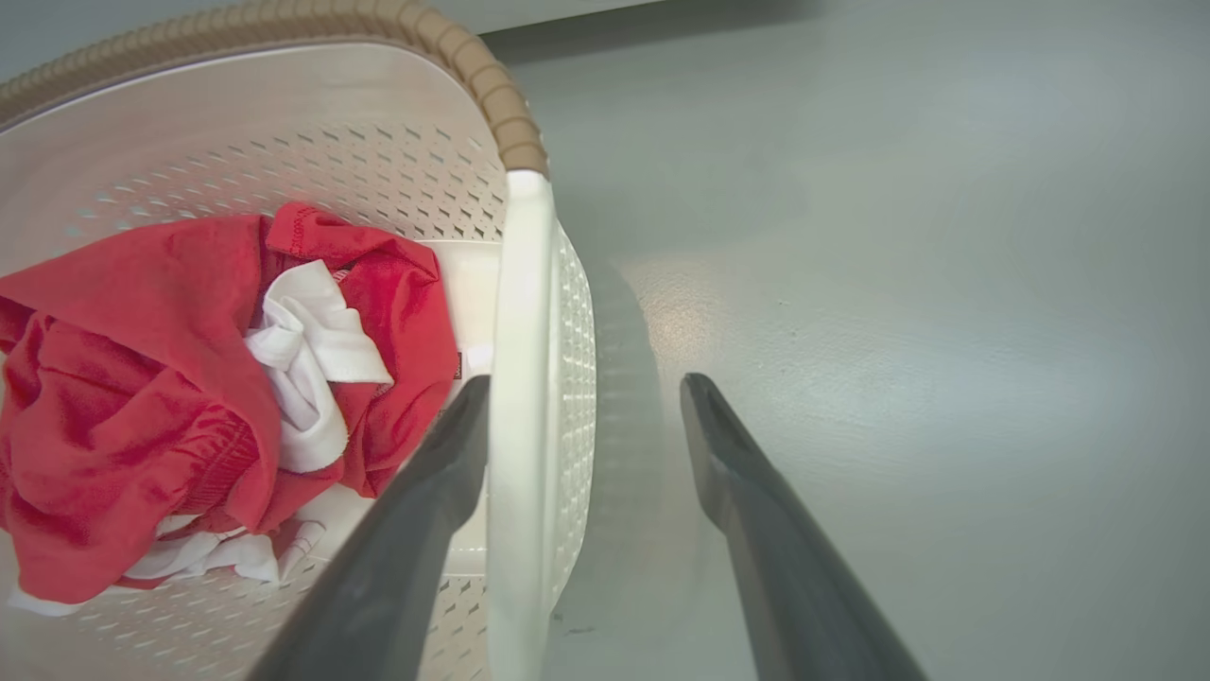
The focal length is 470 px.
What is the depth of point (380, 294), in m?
0.23
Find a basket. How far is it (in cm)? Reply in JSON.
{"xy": [342, 105], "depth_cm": 15.8}
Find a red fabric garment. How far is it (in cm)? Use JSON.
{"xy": [140, 417], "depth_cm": 16.9}
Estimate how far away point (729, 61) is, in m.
0.23
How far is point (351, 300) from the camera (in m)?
0.23
